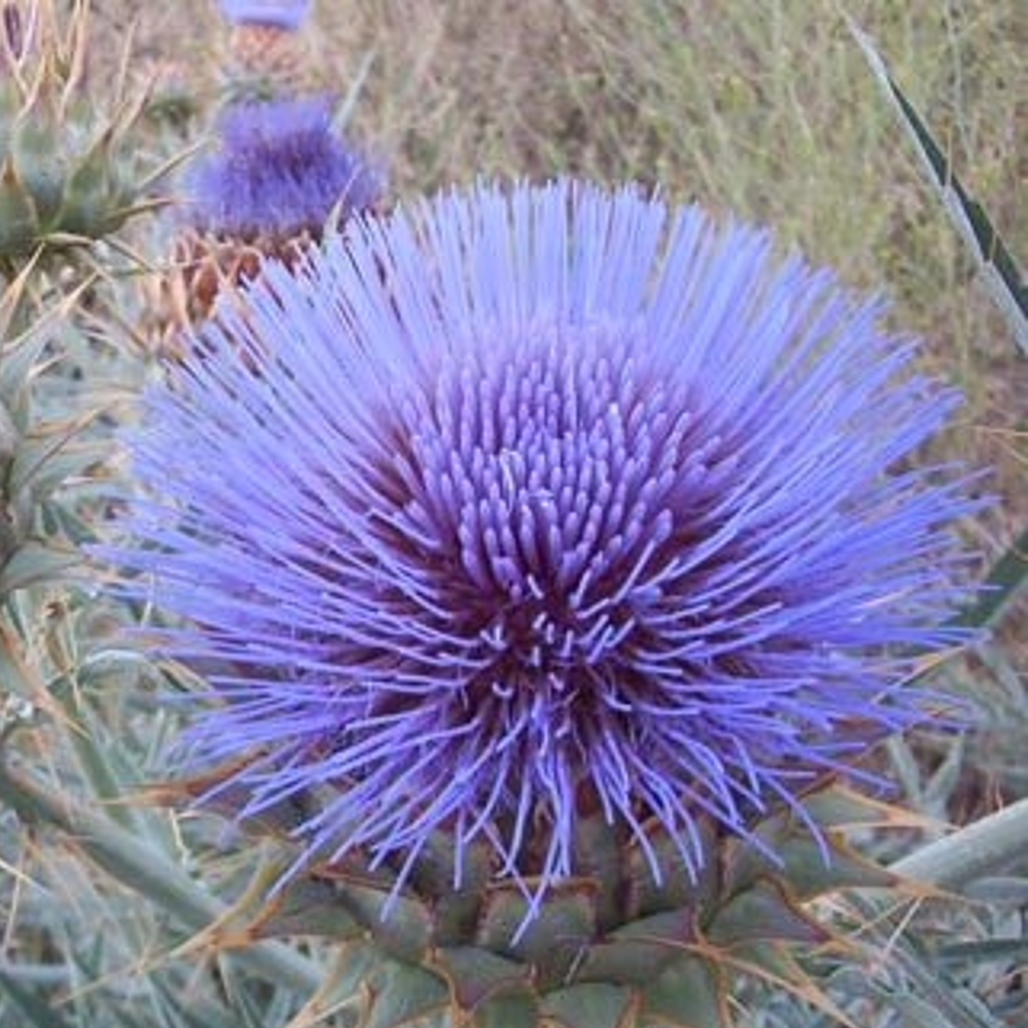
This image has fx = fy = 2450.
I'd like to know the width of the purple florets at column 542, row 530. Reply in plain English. Side to side, the width of the purple florets at column 542, row 530 is about 3.3 inches.
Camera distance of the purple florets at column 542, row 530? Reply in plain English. In this image, the depth of the purple florets at column 542, row 530 is roughly 9.4 inches.
